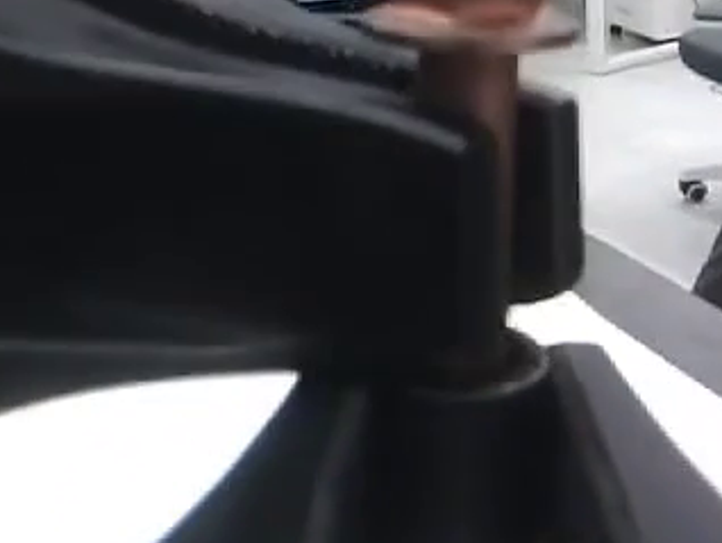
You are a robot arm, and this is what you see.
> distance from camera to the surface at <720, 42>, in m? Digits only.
1.948
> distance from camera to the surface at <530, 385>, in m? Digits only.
0.107
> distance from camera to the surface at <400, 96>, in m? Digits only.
0.109
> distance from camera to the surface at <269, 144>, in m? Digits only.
0.107
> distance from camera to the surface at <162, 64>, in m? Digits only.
0.112
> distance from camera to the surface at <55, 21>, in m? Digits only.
0.119
